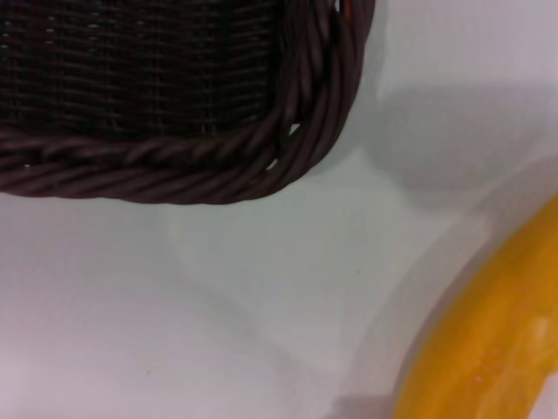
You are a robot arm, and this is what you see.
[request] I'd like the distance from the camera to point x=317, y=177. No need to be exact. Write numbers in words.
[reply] twenty-seven centimetres
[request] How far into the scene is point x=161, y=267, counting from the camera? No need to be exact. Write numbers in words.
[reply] twenty-nine centimetres
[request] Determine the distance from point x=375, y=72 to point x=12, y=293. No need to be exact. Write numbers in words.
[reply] twenty-three centimetres
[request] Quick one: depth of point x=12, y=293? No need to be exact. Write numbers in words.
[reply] thirty centimetres
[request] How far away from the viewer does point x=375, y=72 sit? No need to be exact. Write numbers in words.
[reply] twenty-six centimetres
